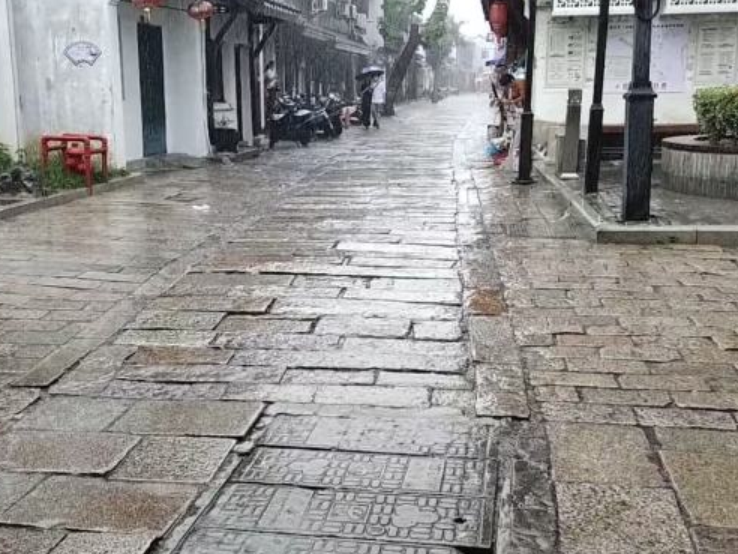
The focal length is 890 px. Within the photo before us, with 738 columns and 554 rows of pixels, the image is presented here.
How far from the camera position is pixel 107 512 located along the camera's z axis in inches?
126

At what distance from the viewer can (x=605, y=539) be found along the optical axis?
9.88 ft

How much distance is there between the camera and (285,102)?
2211 cm

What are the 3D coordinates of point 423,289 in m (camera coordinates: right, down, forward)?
(0.39, 0.09, 6.42)

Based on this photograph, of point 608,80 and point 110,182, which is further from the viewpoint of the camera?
point 608,80

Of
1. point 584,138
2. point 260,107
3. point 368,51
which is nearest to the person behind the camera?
point 584,138

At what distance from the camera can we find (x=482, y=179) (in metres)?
13.3

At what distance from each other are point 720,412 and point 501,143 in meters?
12.4

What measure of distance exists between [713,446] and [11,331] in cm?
403

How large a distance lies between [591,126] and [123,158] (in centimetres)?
674

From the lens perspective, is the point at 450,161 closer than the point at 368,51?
Yes

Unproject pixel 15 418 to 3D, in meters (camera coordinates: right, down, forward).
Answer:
(-1.65, 0.66, 4.11)

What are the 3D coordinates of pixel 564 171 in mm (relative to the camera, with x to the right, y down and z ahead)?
(2712, -1456, 12375)

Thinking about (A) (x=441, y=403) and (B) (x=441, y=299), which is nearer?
(A) (x=441, y=403)

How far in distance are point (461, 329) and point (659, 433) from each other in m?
1.75

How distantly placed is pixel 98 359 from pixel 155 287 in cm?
165

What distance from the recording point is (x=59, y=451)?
3.73 meters

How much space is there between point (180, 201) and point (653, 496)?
8.60 m

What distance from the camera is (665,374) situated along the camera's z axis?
15.0ft

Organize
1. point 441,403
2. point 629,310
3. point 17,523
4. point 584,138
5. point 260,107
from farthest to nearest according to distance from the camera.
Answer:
point 260,107, point 584,138, point 629,310, point 441,403, point 17,523

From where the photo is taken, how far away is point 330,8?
3232 cm

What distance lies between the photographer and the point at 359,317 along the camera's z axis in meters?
5.67

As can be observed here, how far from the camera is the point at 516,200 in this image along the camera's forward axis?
10855 mm
